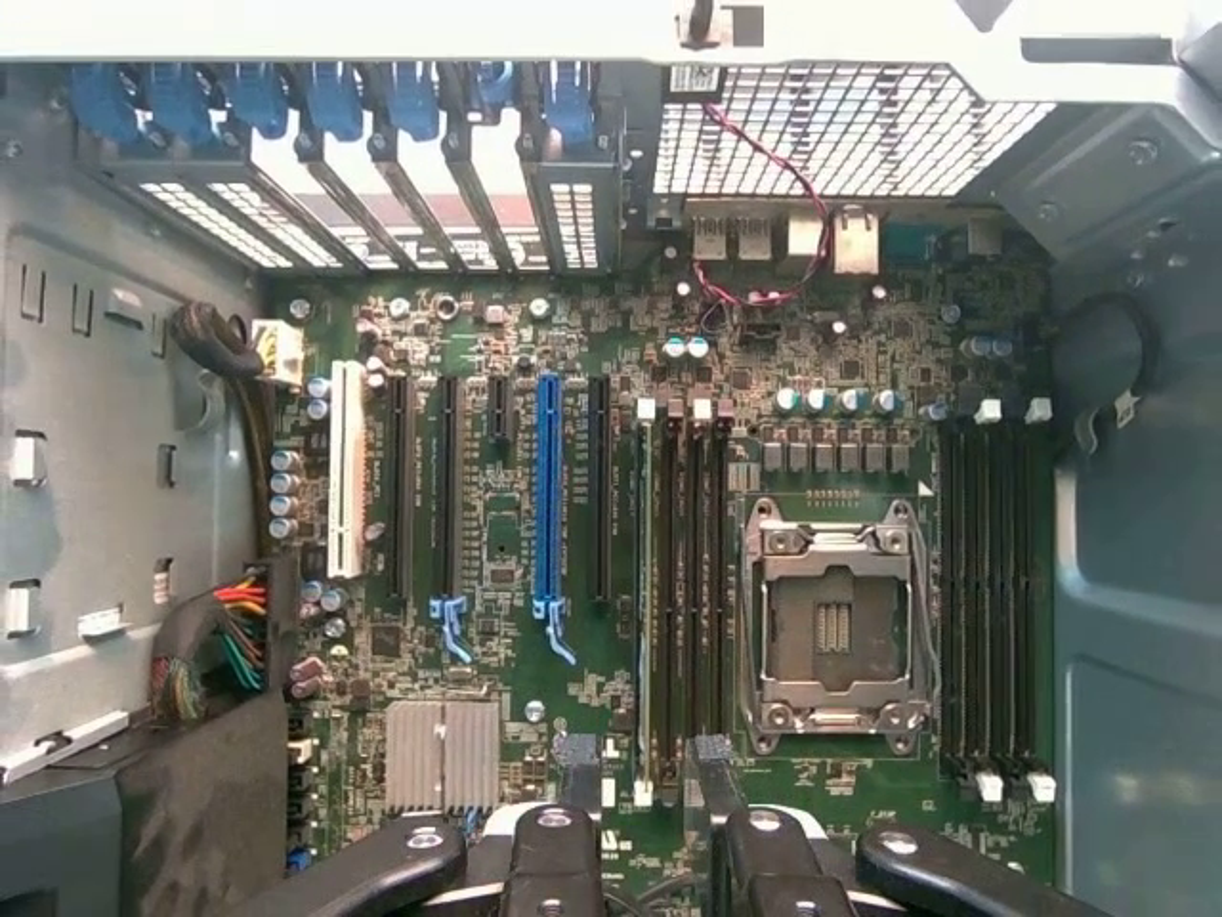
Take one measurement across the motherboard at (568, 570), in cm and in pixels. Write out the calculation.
Physical size ≈ 30.7 cm
Edges: (303, 575), (1050, 562)
Apparent size = sqrt((1050 - 303)^2 + (575 - 562)^2) = 747 px
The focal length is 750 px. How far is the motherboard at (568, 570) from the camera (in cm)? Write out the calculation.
Distance from the camera = focal length * physical size / apparent size = 750 * 30.7 / 747 = 30.8 cm
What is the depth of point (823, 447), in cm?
30.4
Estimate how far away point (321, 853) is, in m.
0.304
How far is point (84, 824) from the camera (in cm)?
18.4
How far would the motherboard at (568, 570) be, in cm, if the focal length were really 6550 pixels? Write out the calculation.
Distance from the camera = focal length * physical size / apparent size = 6550 * 30.7 / 747 = 269.2 cm
